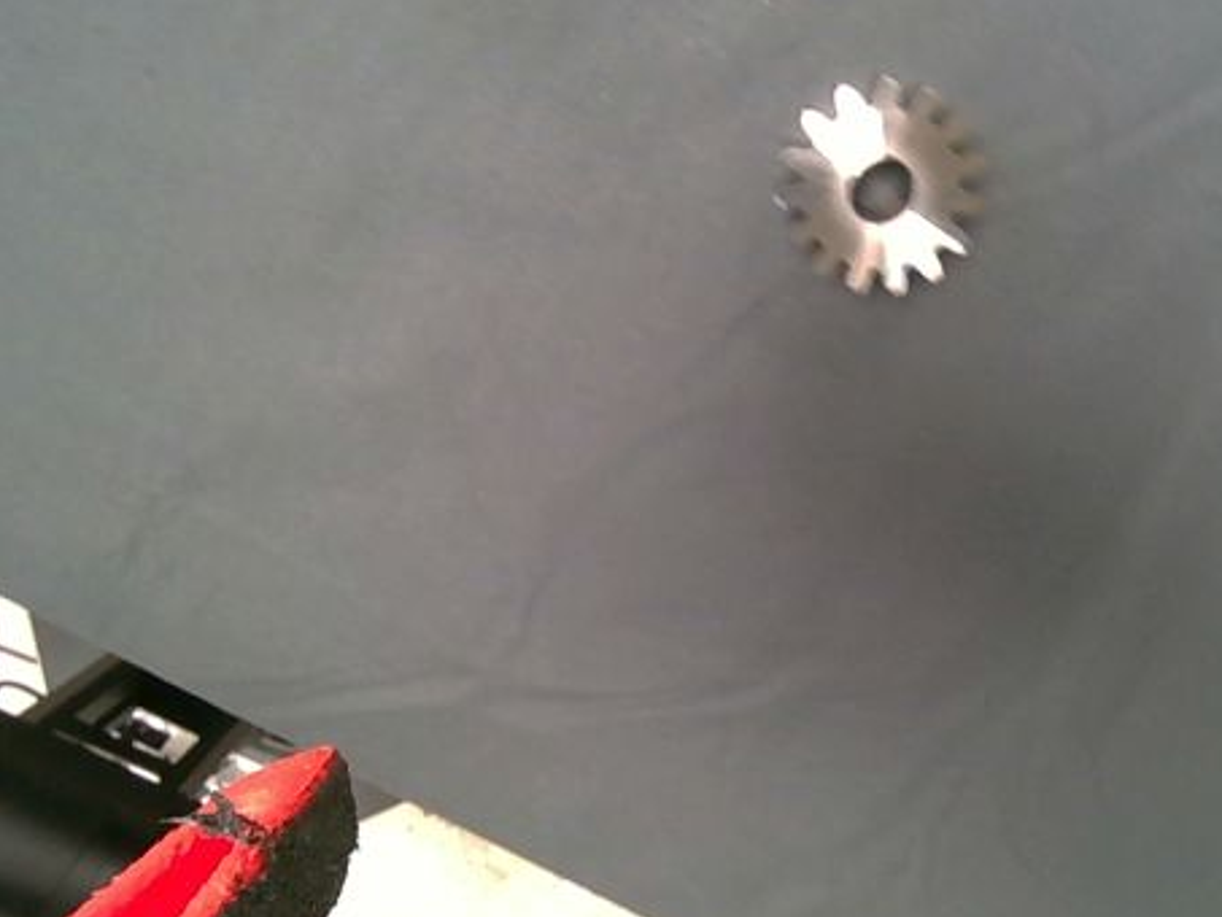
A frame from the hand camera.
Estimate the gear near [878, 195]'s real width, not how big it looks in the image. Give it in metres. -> about 0.045m
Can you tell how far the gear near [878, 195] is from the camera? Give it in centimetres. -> about 25.8cm
